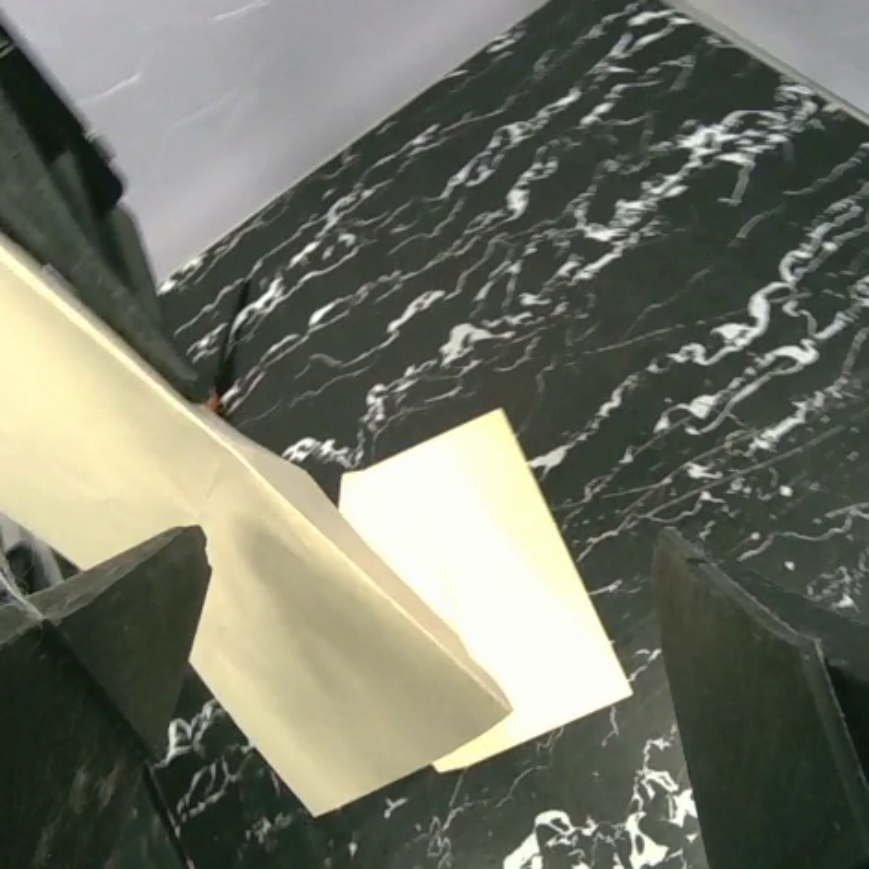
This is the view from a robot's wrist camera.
The pale sheet located at (x=336, y=667) is positioned to the gripper's left.
